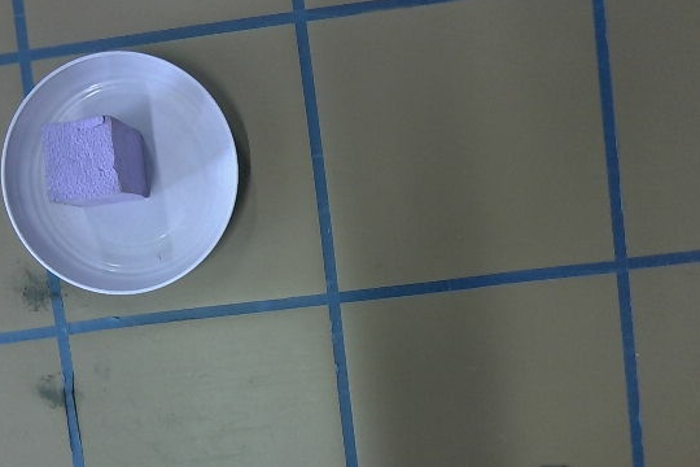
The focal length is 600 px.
Does the purple block have a width larger than 5 centimeters? Return a boolean.
Answer: True
